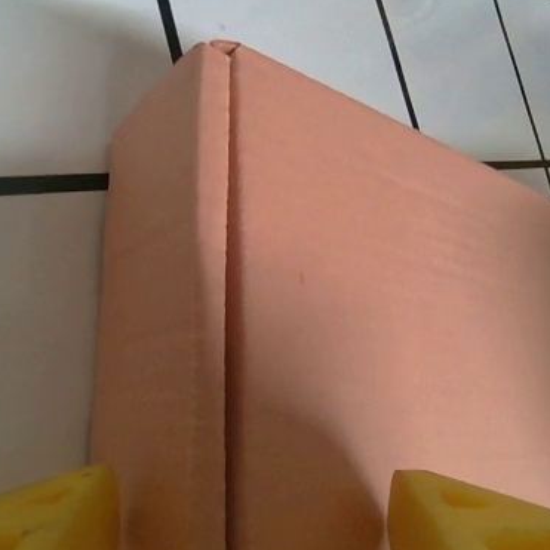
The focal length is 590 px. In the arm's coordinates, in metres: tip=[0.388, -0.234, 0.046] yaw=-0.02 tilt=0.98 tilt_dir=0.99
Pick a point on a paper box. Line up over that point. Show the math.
Paper box: at (341, 303)
Where the gripper would land: (253, 497)
Offset right in the picture: about 0.012 m
Offset up in the picture: about 0.032 m
Picture right, in the arm's axes = (cos(yaw), sin(yaw)) = (cos(-0.02), sin(-0.02)) = (1.000, -0.020)
Picture up, in the arm's axes = (-sin(yaw), cos(yaw)) = (0.020, 1.000)
Move = offset right * picture right + offset up * picture up = 0.012 * (1.000, -0.020) + 0.032 * (0.020, 1.000) = (0.013, 0.032) m
New position = tip + move = (0.388, -0.234) + (0.013, 0.032) = (0.401, -0.202) m
Length of the move = sqrt(0.013^2 + 0.032^2) = 0.035 m
Lined up to begin with (within 0.02 m)? 0.035 >= 0.02, so no
